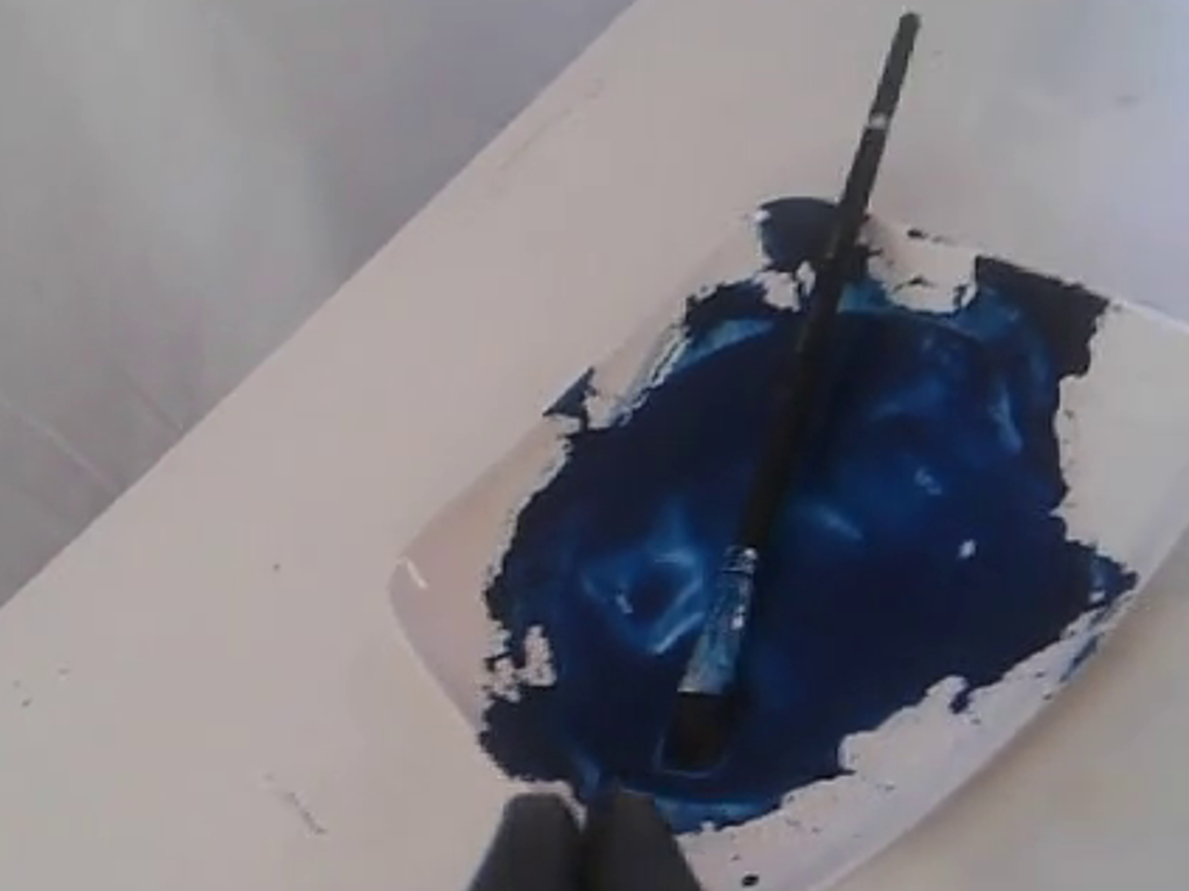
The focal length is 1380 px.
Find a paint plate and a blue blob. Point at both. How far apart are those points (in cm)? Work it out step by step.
Paint plate: pixel (1024, 434), depth: about 43.1 cm
Blue blob: pixel (923, 563), depth: about 42.2 cm
Difference across the image: about 5.2 cm
Depth difference = 43.1 - 42.2 = 0.9 cm
Distance = sqrt(difference across the image^2 + depth difference^2) = sqrt(5.2^2 + 0.9^2) = 5.3 cm
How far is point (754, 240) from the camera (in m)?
0.528
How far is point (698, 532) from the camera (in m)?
0.470
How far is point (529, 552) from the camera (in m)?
0.499
